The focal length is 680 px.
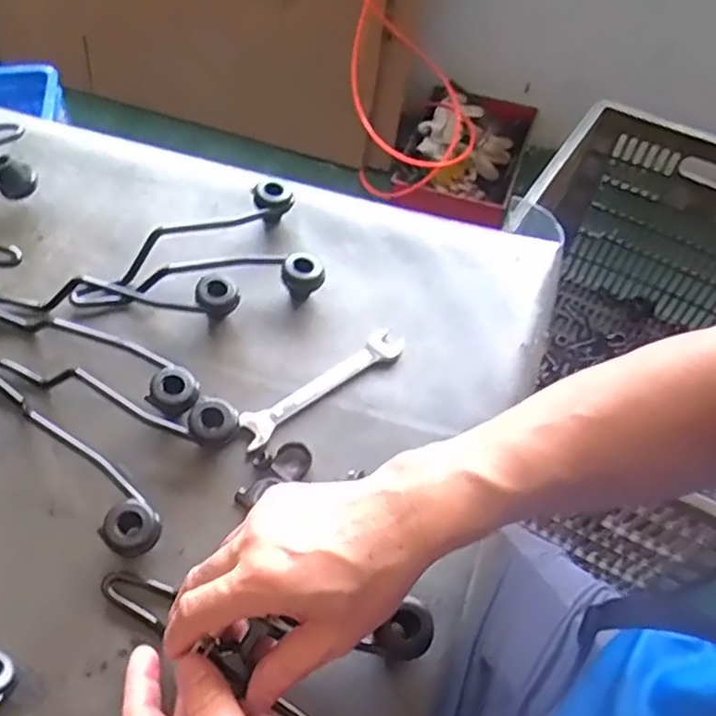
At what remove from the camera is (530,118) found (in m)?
1.597

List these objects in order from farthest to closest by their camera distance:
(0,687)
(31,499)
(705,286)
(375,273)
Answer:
(705,286)
(375,273)
(31,499)
(0,687)

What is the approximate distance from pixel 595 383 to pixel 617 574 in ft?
2.704

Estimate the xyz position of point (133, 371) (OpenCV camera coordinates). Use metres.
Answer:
(-0.170, 0.011, 0.505)

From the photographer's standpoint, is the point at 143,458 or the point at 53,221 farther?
the point at 53,221

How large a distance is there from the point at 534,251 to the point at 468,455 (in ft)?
0.914

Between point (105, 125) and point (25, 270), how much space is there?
138.2cm

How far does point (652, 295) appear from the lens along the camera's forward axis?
1506 mm

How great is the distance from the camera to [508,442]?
0.355 metres

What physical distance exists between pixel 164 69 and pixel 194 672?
1.856 m

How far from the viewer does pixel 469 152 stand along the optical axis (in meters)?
1.656

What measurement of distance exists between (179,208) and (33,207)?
0.432 feet

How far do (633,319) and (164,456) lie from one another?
126.9 centimetres

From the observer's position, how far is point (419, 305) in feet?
1.767

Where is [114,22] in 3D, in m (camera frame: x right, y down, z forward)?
(-0.649, -0.890, 1.808)

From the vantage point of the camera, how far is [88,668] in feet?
1.281

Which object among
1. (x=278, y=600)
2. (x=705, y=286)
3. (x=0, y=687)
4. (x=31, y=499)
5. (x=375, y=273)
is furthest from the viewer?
(x=705, y=286)

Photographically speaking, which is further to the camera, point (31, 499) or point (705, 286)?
point (705, 286)

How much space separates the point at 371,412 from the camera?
49.1cm

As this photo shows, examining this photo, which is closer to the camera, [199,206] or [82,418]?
[82,418]

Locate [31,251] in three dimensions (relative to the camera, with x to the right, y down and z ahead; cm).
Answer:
(-27.8, -9.1, 56.9)

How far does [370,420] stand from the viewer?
48.8cm

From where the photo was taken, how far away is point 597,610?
18.38 inches
